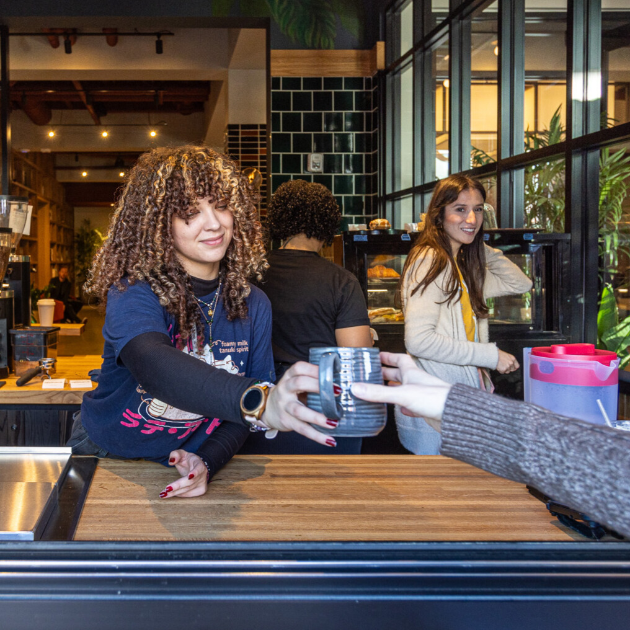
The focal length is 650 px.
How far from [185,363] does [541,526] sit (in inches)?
25.9

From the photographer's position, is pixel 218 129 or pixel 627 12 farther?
pixel 218 129

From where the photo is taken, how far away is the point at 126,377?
135 centimetres

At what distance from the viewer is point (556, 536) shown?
1.06m

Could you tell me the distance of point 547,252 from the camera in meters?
2.98

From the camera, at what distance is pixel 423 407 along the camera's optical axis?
0.79 metres

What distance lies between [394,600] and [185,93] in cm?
980

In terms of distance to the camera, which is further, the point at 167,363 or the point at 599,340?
the point at 599,340

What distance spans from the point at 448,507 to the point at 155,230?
31.7 inches

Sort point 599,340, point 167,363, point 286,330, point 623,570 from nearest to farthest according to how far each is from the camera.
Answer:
point 623,570, point 167,363, point 286,330, point 599,340

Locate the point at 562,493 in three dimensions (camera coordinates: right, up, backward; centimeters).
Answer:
(27, -20, -71)

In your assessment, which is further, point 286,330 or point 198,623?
point 286,330

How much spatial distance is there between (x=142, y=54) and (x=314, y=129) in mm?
3077

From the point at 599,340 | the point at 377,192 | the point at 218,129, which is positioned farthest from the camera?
the point at 218,129

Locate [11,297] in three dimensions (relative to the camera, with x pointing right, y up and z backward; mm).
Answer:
(-1348, 78, -2875)

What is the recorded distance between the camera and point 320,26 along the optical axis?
5.33 meters

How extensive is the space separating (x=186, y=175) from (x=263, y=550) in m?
0.81

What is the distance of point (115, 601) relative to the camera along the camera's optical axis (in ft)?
2.77

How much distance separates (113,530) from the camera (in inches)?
41.7

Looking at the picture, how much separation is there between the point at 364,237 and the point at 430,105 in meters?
2.08

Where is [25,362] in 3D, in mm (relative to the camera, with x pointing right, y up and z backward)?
(-1280, -209, -2859)

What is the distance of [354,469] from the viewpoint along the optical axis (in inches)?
56.2

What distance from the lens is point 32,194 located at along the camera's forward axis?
38.0ft
